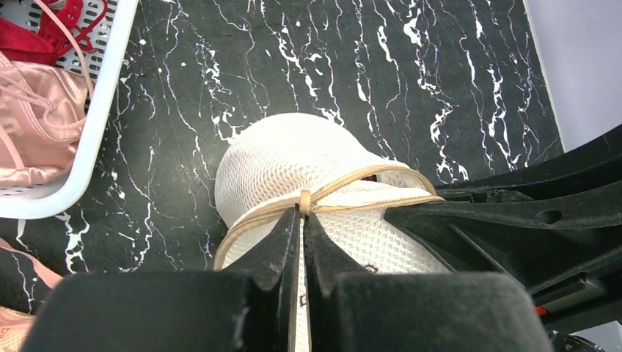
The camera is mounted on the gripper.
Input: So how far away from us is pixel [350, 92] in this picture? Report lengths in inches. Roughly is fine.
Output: approx. 17 inches
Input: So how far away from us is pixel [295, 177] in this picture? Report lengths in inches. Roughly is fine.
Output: approx. 7 inches
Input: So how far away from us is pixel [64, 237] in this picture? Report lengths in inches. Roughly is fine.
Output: approx. 13 inches
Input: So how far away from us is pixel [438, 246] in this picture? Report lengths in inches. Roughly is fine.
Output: approx. 7 inches
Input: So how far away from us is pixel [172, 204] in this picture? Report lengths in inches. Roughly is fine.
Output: approx. 14 inches
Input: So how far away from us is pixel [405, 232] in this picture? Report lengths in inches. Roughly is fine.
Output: approx. 7 inches
